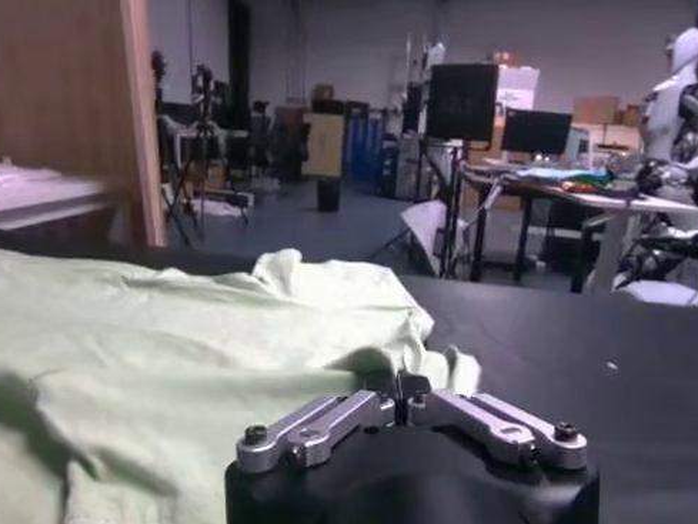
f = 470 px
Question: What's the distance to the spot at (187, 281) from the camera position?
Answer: 44.8 cm.

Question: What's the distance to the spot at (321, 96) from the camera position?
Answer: 766.0 cm.

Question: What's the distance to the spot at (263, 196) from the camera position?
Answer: 596.1 cm.

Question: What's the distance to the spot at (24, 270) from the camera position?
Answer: 47.4 cm.

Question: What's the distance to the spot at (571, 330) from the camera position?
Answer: 42.0 cm.

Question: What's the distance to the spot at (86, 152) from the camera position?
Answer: 146.2 cm.

